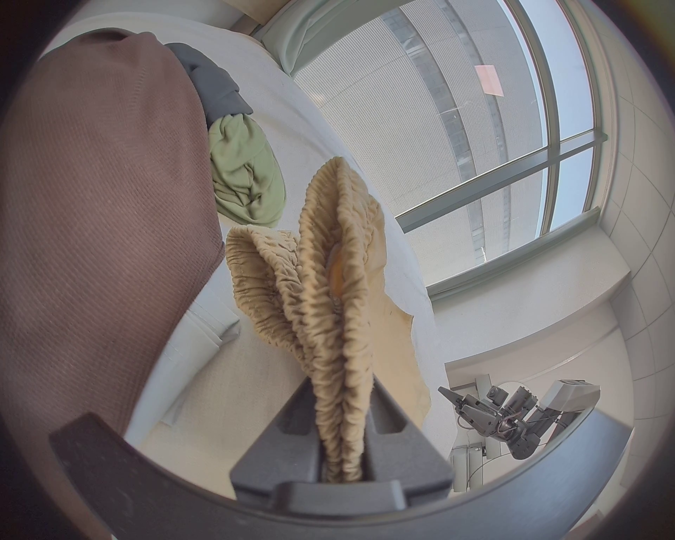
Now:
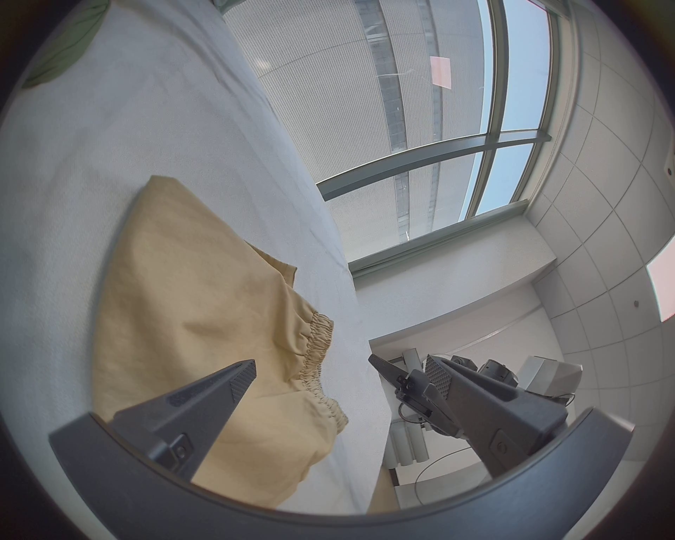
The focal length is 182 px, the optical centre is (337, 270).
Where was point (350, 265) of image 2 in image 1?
[429, 289]
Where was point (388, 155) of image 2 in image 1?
[459, 184]
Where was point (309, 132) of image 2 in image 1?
[387, 174]
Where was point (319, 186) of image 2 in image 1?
[398, 219]
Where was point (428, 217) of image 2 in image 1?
[503, 237]
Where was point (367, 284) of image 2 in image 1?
[445, 308]
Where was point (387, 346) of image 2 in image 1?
[461, 370]
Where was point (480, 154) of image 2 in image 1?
[546, 169]
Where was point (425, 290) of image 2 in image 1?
[503, 313]
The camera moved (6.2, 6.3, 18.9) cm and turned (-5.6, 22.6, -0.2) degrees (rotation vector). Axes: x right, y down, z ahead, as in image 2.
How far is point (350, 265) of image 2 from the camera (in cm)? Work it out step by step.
Same point in image 1: (429, 289)
Lens distortion: small
With the camera's turn undone = (429, 289) rotated by (5.6, -22.6, 0.2) degrees = (350, 270)
Disparity in y = 270 - 265 = 5 px, too small to triangulate
Depth by eye ≈ 197.5 cm
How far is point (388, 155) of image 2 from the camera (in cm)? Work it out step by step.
Same point in image 1: (459, 184)
Lens distortion: too large to triangulate
Depth by eye ≈ 121.0 cm
